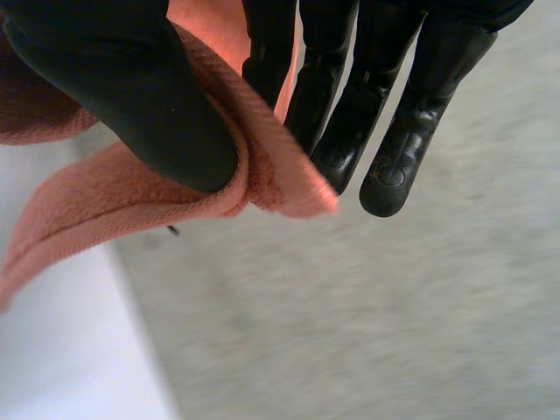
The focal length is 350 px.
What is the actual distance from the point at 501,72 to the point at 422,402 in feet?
1.827

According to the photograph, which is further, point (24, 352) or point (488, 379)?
point (488, 379)

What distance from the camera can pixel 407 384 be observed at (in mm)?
539

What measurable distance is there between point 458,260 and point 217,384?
44.1cm

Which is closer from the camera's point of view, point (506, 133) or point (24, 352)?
point (24, 352)

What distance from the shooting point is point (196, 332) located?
573mm

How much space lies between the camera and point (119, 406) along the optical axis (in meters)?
0.446

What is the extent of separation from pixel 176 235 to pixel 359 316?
33.2 cm

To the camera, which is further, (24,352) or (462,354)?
(462,354)

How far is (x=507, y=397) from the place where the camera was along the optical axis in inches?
20.65

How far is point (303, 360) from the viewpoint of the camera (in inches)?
21.88

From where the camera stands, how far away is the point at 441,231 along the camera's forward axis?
559 mm

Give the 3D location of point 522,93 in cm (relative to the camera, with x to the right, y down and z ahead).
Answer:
(41.0, -19.0, 56.9)

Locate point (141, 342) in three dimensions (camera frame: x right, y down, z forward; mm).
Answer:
(-223, 223, 564)

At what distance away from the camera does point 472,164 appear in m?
0.565

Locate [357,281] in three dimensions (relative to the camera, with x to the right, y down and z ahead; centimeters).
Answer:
(13.1, 12.1, 56.1)

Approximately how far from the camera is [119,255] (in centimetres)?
59.4

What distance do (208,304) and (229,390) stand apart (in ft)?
0.471

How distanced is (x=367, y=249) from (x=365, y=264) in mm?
24

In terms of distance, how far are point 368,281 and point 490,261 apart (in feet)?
0.641

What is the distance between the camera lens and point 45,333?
0.385 m
